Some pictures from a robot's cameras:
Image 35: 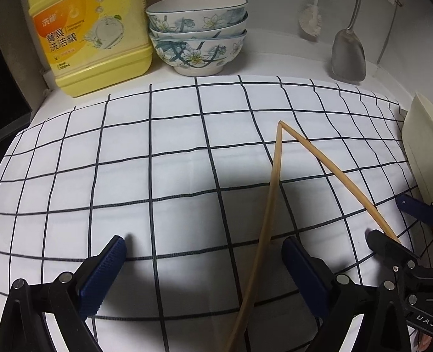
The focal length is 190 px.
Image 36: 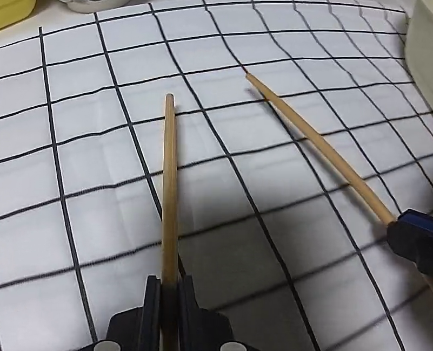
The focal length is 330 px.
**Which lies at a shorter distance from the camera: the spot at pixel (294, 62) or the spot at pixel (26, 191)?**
spot at pixel (26, 191)

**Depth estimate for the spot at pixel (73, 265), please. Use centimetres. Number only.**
14

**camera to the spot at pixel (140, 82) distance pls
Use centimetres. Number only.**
22

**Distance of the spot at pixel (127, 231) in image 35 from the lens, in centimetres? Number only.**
11

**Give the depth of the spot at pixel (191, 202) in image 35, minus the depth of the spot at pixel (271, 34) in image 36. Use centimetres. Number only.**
-15

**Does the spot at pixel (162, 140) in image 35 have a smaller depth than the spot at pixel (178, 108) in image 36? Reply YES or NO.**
YES

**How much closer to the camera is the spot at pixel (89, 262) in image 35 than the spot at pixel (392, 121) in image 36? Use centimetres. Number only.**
17

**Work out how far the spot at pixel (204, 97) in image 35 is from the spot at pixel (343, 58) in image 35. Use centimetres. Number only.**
26

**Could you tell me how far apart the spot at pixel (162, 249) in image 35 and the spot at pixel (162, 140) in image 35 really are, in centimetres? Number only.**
9

